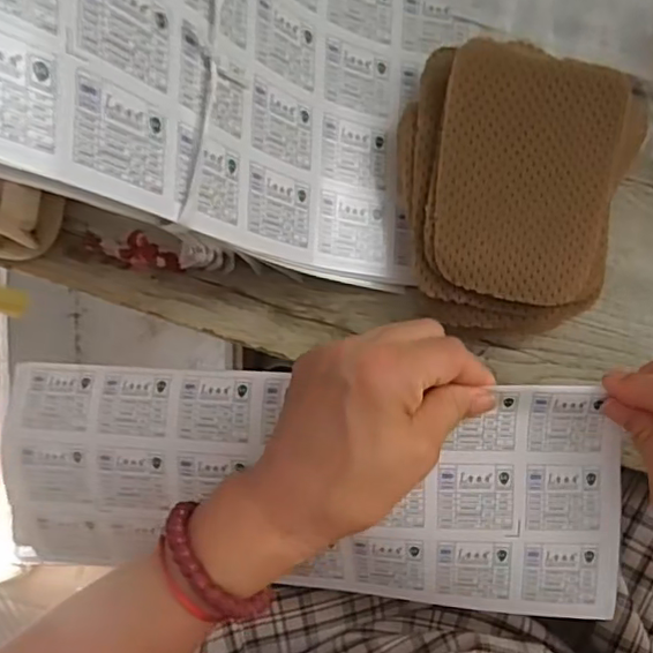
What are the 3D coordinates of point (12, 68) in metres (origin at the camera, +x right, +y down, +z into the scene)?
(-0.100, -0.081, 0.268)

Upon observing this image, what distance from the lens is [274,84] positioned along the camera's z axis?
371 millimetres

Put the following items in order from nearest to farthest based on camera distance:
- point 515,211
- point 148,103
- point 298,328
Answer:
point 148,103
point 515,211
point 298,328

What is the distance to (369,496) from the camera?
0.260 m

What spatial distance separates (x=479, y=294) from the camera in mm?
357

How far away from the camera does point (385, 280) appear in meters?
0.394

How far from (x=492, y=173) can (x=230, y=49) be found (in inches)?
5.41

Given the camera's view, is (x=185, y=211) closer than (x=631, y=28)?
Yes

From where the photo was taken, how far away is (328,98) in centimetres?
39.4

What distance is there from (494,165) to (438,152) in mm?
30

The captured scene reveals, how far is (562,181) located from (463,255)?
6.8 centimetres

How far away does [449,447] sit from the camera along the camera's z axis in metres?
0.318

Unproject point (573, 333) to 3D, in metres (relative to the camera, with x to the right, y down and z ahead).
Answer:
(0.148, 0.004, 0.378)

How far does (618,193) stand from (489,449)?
0.603 ft

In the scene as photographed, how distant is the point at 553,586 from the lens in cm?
30.4

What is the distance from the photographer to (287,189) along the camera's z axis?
1.222 feet

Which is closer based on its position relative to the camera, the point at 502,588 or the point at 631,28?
the point at 502,588

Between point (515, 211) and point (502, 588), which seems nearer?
point (502, 588)

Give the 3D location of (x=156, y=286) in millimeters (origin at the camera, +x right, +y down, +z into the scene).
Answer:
(-94, -18, 422)

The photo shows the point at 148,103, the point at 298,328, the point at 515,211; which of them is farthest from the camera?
the point at 298,328

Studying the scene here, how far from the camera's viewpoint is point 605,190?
1.171 ft

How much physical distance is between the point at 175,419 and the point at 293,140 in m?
0.157

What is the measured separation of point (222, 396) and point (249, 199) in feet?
0.320
